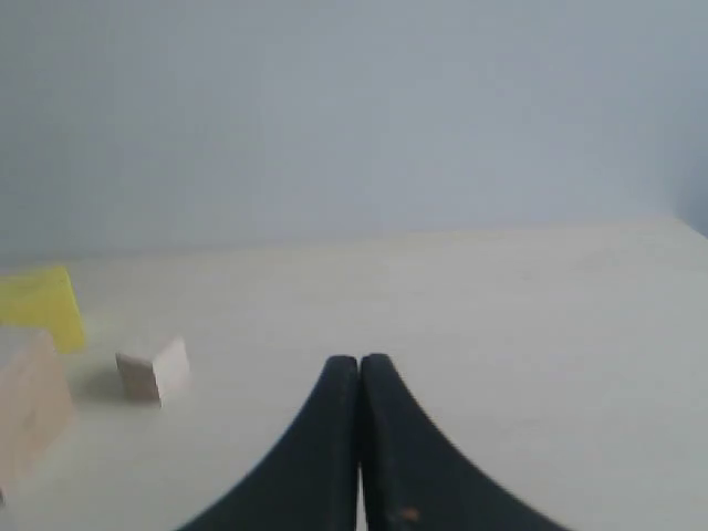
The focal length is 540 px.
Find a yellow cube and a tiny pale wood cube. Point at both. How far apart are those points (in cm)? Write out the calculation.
Yellow cube: at (38, 298), depth ≈ 50.2 cm
Tiny pale wood cube: at (153, 365), depth ≈ 43.7 cm
Difference across the image ≈ 13.7 cm
Depth difference = 50.2 − 43.7 = 6.5 cm
Distance = √(difference across the image² + depth difference²) = √(13.7² + 6.5²) = 15.2 cm
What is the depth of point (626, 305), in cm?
54.7
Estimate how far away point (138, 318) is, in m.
0.564
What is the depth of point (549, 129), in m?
0.660
